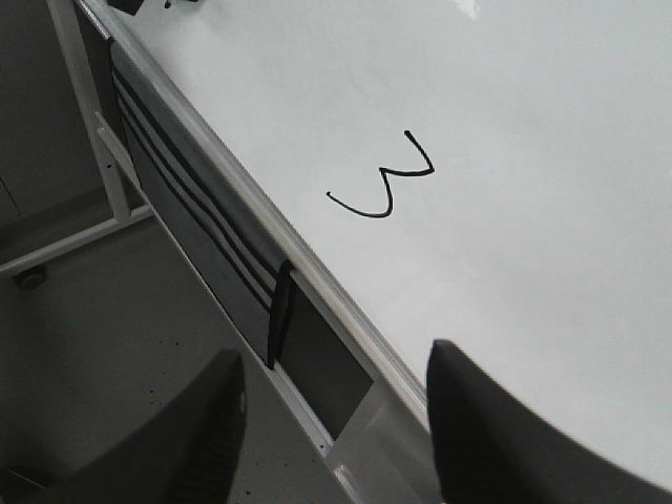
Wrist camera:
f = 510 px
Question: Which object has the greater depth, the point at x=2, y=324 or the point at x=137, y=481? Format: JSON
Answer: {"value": "point at x=2, y=324"}

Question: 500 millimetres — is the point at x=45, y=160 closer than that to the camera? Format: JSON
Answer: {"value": false}

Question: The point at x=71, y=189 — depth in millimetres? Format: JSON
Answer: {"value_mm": 1183}

